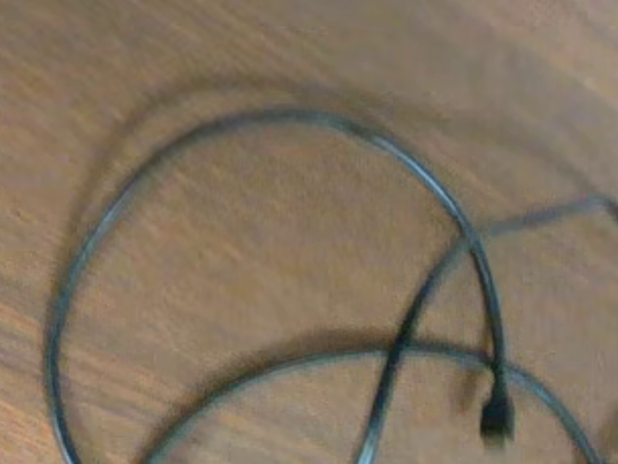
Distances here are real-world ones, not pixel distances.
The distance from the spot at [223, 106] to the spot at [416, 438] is 19 cm.
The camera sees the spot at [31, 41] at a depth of 29 cm.
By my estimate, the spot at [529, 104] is 37 cm from the camera.
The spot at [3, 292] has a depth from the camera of 27 cm.
